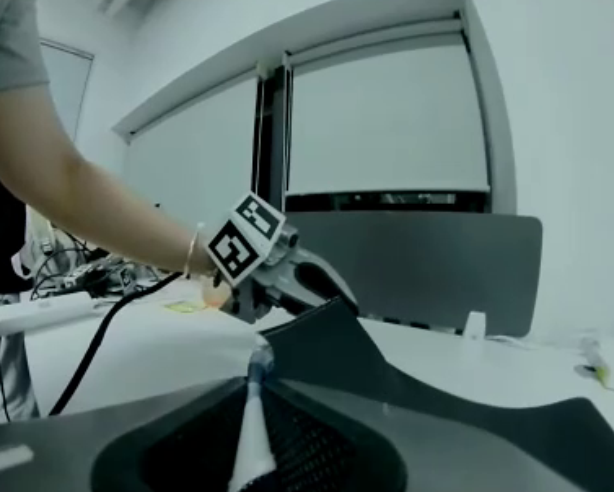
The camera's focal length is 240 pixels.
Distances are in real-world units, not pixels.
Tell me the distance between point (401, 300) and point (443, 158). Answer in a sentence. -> That's roughly 459 millimeters.
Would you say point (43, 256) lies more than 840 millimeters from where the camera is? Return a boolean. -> false
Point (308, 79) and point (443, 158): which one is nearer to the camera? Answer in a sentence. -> The nearer one is point (443, 158).
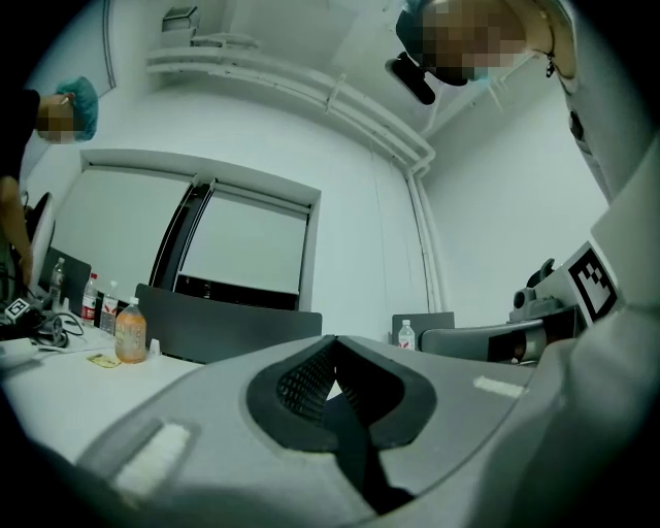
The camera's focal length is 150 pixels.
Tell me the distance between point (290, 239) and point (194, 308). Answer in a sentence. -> That's roughly 645 millimeters.
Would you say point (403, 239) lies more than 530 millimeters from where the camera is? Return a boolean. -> true
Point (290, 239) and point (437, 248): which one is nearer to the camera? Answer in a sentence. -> The nearer one is point (290, 239).
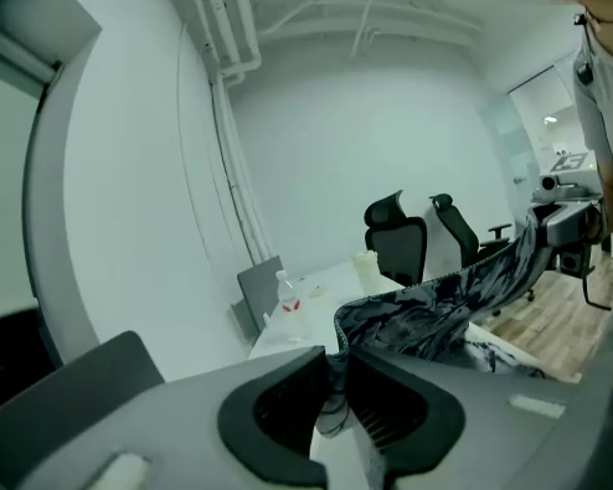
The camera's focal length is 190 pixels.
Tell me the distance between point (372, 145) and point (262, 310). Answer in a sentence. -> That's roughly 1750 millimeters.
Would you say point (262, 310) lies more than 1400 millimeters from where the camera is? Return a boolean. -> false
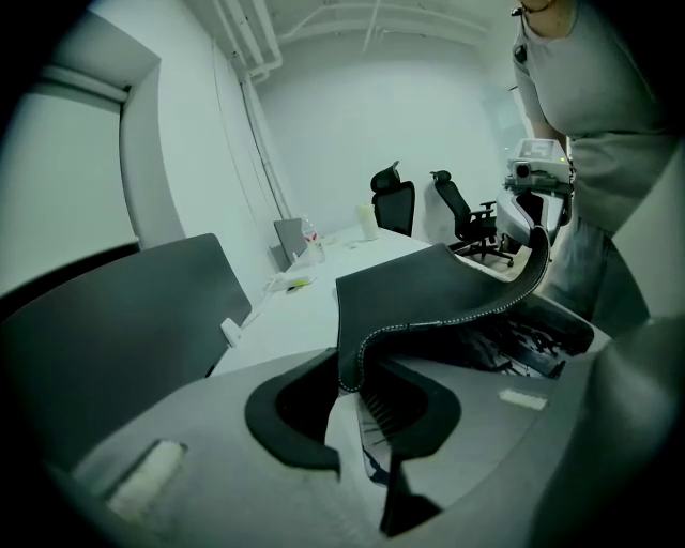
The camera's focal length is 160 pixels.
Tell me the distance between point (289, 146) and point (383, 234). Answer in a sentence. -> That's roughly 1532 millimeters.
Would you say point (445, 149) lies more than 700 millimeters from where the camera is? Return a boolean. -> true
